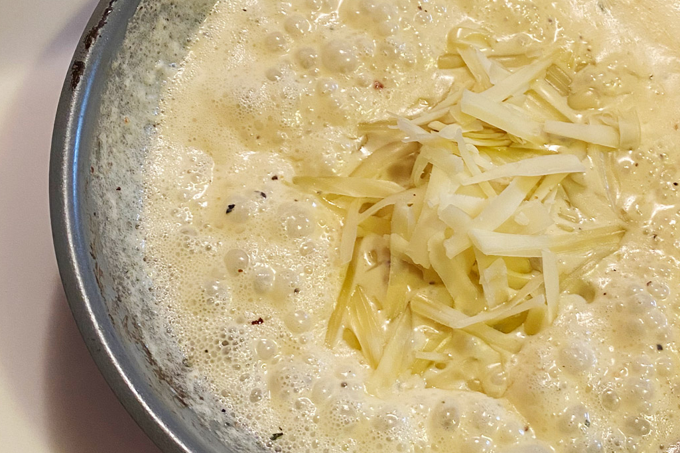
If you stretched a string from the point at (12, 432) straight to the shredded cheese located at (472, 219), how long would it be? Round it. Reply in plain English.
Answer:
approx 0.17 metres
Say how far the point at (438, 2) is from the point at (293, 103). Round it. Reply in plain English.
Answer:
0.07 metres or so.
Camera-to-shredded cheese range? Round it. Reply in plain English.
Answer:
Estimated at 0.41 metres.
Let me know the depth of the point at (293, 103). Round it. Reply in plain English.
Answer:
I'd say 0.45 metres.
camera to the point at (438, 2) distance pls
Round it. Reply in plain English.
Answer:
The camera is 0.47 metres from the point at (438, 2).
